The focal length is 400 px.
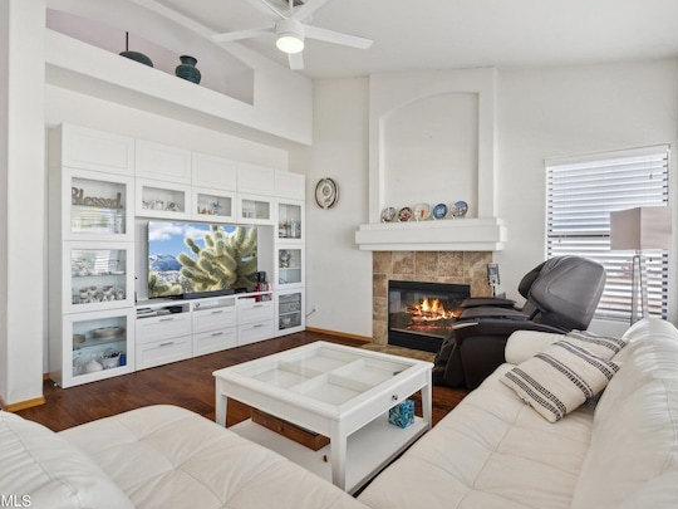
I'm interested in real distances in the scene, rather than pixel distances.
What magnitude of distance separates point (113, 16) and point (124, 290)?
2.47m

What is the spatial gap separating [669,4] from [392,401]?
324cm

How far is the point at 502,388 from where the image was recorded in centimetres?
202

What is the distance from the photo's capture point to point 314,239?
17.6 ft

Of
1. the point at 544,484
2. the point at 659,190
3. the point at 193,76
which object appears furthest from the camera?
the point at 193,76

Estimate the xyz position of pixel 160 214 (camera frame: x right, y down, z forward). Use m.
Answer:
(-1.74, -0.39, 3.94)

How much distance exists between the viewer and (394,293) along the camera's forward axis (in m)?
4.77

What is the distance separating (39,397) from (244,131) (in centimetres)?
320

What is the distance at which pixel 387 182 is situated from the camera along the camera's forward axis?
15.7 feet

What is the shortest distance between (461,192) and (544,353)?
8.57 feet

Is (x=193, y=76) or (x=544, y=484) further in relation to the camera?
(x=193, y=76)

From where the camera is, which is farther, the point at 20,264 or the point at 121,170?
the point at 121,170

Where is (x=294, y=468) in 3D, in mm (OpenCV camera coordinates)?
(-142, 684, 1285)

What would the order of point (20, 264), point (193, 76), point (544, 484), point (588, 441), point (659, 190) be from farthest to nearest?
point (193, 76)
point (659, 190)
point (20, 264)
point (588, 441)
point (544, 484)

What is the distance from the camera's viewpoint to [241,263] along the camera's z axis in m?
4.80

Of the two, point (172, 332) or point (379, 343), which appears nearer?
point (172, 332)

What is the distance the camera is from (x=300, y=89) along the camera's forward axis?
511 cm

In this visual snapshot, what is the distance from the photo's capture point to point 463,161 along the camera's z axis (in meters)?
4.31

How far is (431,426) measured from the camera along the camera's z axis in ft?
7.57

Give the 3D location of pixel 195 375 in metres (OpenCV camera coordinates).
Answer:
(-1.29, 1.08, 3.61)

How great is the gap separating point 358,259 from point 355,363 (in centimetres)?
270

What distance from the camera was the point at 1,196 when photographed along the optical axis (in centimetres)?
286

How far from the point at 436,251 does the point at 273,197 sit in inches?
81.3
